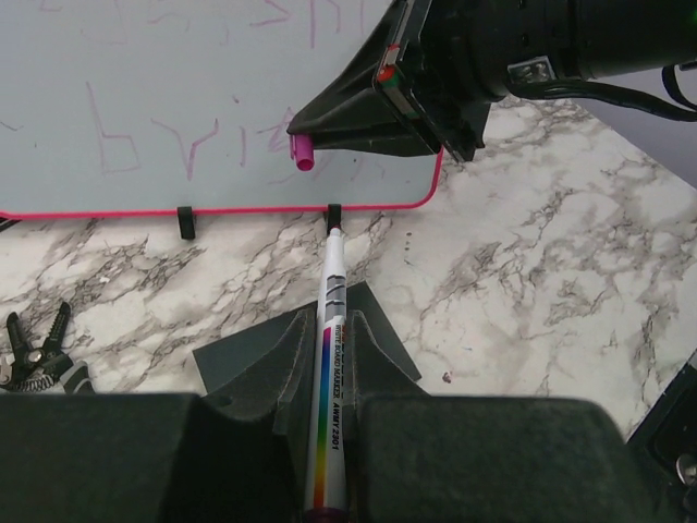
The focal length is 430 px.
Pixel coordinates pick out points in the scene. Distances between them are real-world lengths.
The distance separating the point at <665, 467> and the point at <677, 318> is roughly 16.3 centimetres.
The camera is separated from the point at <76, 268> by 38.6 centimetres.
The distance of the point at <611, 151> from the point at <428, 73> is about 49.7 centimetres.
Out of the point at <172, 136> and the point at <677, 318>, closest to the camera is the point at <172, 136>.
